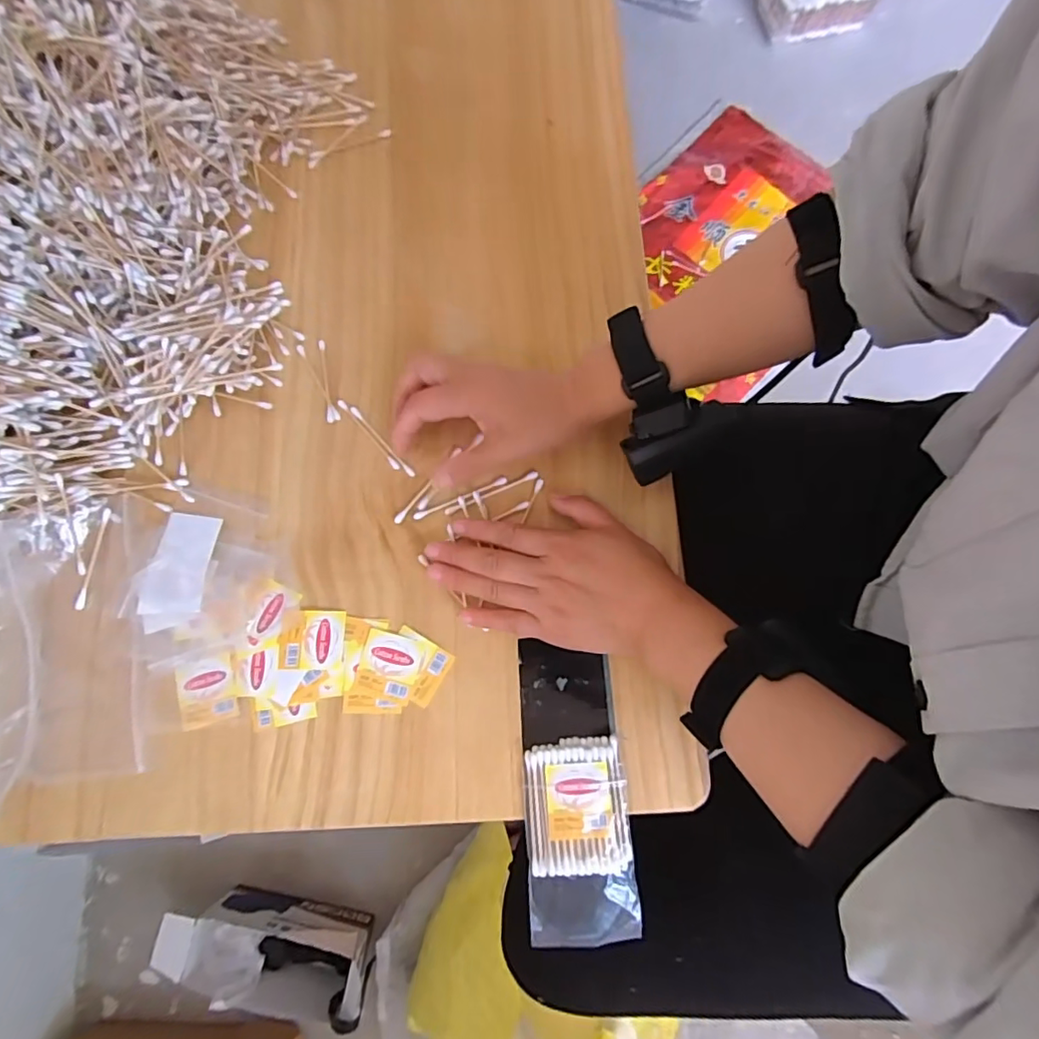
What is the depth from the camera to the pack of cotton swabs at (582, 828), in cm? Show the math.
Edge pixels: (573, 738), (588, 948)
True size across the line of sight: about 13.0 cm
Size in pixels = sqrt((588 - 573)^2 + (948 - 738)^2) = 211 px
Focal length: about 540 px
Distance = focal length * true size / size in pixels = 540 * 13.0 / 211 = 33.3 cm
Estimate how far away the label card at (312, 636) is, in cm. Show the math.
Edge pixels: (279, 639), (344, 639)
True size across the line of sight: about 4.5 cm
Size in pixels = 344 - 279 = 65 px
Distance = focal length * true size / size in pixels = 540 * 4.5 / 65 = 37.4 cm
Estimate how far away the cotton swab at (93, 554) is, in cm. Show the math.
Edge pixels: (108, 508), (78, 611)
True size across the line of sight: about 7.5 cm
Size in pixels = sqrt((108 - 78)^2 + (611 - 508)^2) = 107 px
Distance = focal length * true size / size in pixels = 540 * 7.5 / 107 = 37.9 cm
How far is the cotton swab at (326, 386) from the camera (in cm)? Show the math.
Edge pixels: (323, 339), (333, 423)
True size across the line of sight: about 6.4 cm
Size in pixels = sqrt((333 - 323)^2 + (423 - 339)^2) = 85 px
Distance = focal length * true size / size in pixels = 540 * 6.4 / 85 = 40.7 cm
